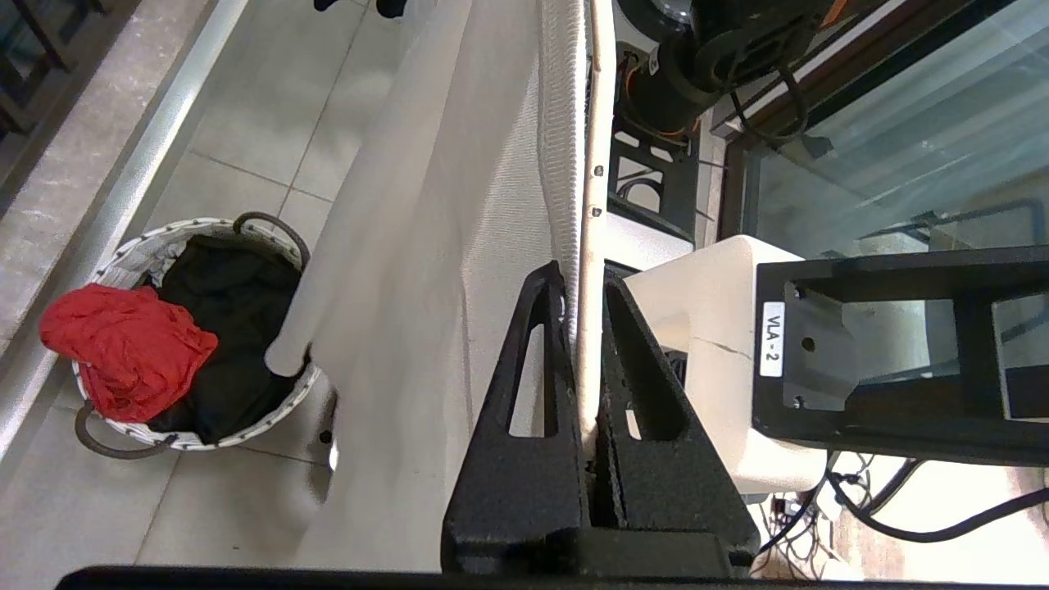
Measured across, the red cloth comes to 0.202 m.
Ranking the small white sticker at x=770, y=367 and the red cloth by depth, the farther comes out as the red cloth.
